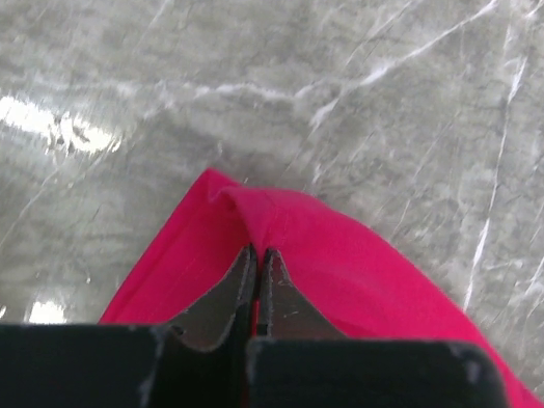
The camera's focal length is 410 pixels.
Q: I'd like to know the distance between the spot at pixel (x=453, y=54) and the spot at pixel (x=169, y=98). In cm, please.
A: 17.2 cm
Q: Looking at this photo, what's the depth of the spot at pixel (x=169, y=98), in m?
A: It's roughly 0.197 m from the lens.
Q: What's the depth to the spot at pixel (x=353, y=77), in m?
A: 0.227 m or so.
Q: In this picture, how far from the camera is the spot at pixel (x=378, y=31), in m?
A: Around 0.229 m.
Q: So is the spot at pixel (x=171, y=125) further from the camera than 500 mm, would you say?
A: No
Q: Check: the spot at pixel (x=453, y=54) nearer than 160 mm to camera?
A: No
